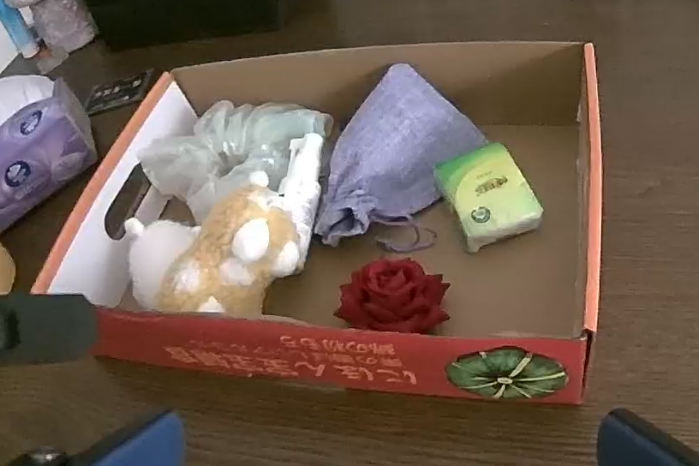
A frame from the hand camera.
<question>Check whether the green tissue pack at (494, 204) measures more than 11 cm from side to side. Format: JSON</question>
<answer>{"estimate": false}</answer>
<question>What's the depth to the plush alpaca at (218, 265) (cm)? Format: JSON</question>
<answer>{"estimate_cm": 35.1}</answer>
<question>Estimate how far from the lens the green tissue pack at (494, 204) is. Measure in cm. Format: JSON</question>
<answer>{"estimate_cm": 39.0}</answer>
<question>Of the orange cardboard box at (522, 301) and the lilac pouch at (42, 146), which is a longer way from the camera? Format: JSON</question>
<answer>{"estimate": "lilac pouch"}</answer>
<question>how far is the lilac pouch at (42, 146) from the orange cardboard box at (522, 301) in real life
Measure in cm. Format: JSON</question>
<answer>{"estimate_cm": 43.2}</answer>
